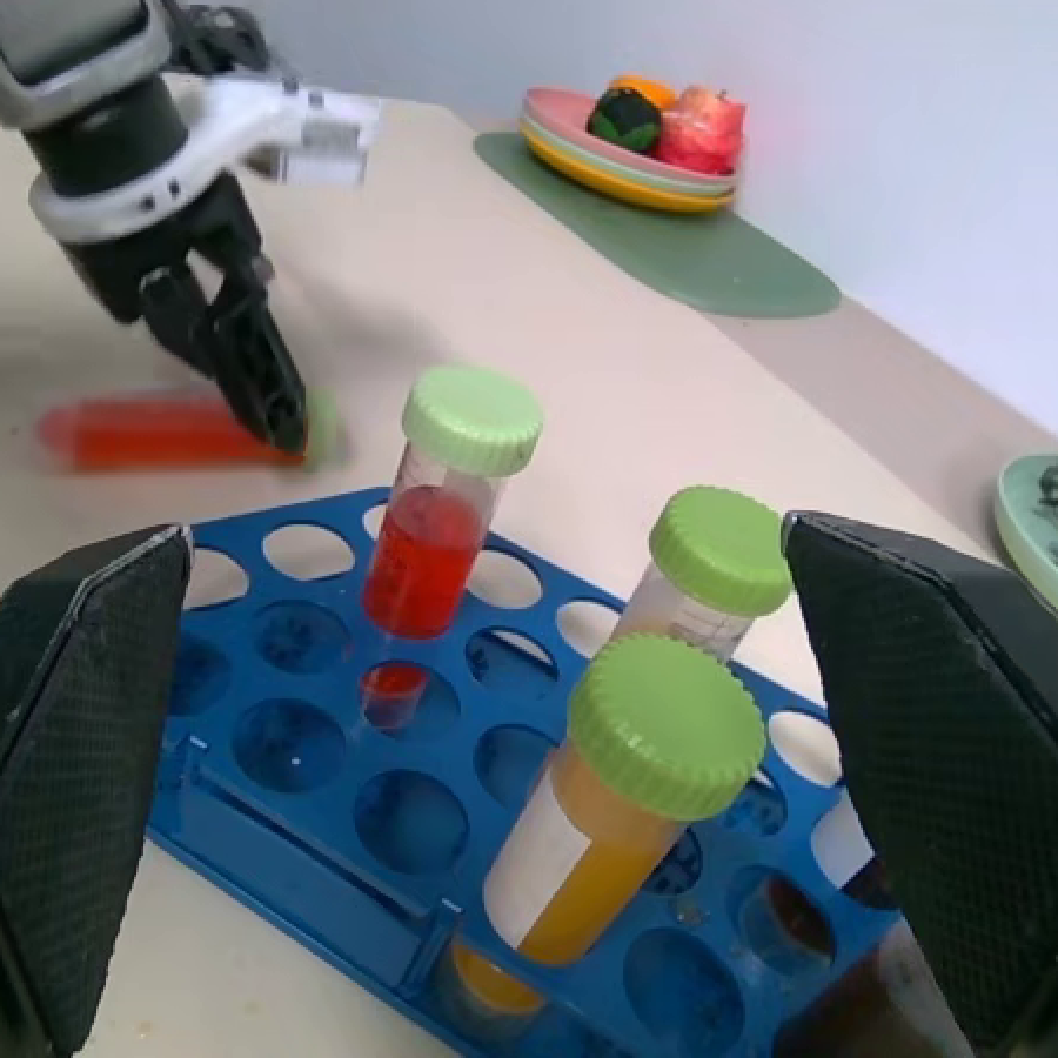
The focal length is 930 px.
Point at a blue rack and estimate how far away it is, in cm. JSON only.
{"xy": [356, 833], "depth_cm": 21.4}
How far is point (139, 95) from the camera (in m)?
0.27
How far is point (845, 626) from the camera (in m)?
0.09
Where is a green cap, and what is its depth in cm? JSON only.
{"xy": [664, 722], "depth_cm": 16.6}
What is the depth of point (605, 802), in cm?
17.2
